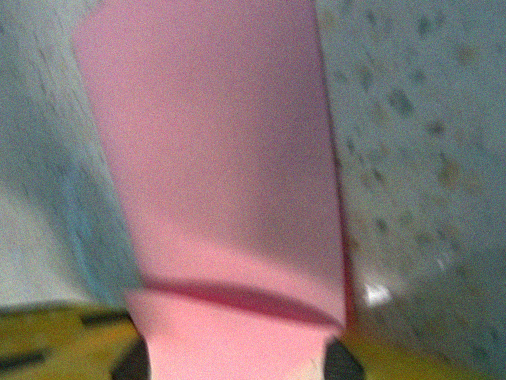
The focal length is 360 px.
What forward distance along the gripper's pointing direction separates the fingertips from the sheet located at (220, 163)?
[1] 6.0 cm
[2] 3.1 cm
2
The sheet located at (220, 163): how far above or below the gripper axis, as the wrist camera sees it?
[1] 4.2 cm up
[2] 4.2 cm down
1
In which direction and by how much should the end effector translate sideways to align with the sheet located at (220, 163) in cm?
0.5 cm to the left
